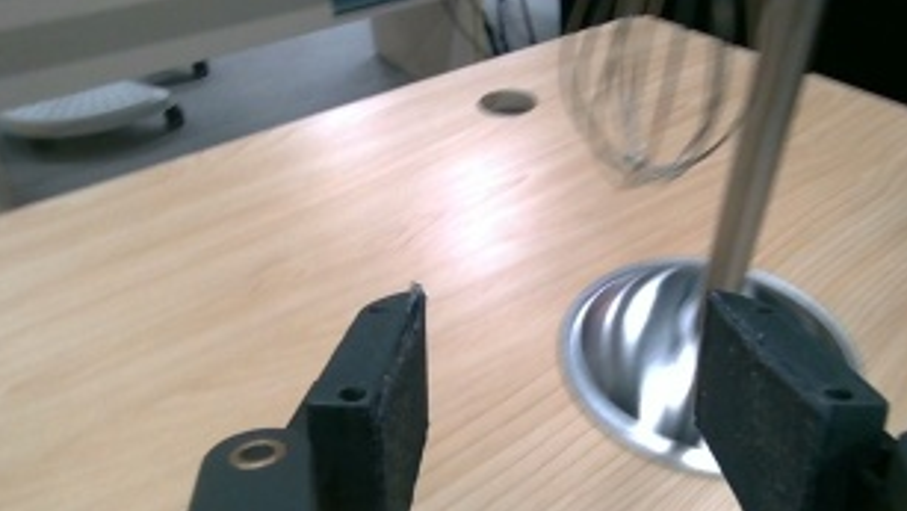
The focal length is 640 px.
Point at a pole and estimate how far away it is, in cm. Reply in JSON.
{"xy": [763, 128], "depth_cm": 23.6}
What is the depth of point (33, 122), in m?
1.609
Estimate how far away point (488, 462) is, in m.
0.283
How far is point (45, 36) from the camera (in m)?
1.162
